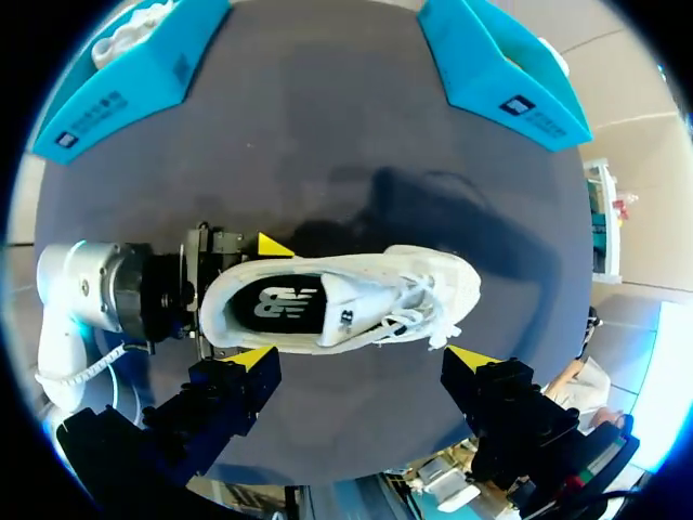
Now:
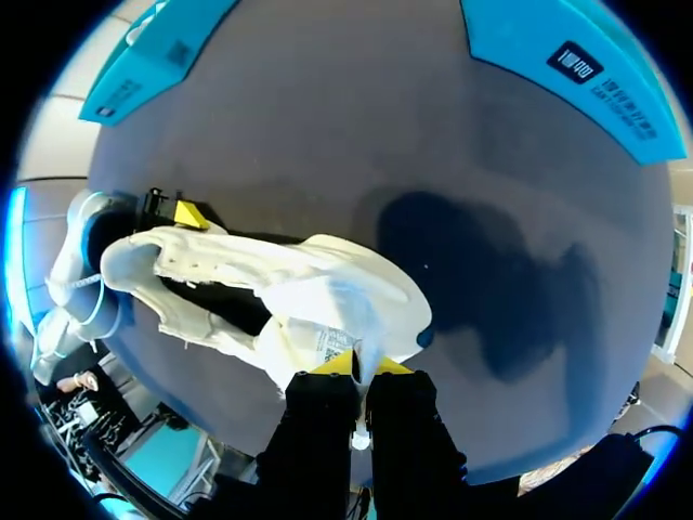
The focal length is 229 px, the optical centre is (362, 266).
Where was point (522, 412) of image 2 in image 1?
[523, 333]
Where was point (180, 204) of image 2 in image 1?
[261, 235]
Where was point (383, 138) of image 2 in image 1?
[415, 172]
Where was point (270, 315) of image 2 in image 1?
hidden
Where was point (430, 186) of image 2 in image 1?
[446, 201]
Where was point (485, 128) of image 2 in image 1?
[465, 158]
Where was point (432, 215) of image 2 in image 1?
[451, 219]
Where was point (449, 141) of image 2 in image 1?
[450, 170]
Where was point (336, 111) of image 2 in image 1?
[379, 151]
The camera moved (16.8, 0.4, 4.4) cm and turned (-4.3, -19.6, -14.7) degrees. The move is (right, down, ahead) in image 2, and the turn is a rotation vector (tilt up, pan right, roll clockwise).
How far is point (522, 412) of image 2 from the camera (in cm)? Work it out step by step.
Match in image 1: (523, 333)
Lens distortion: too large to triangulate
Depth by eye: about 20.6 cm
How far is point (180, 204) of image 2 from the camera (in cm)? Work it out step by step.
Match in image 1: (261, 235)
Lens distortion: too large to triangulate
Depth by eye: about 16.5 cm
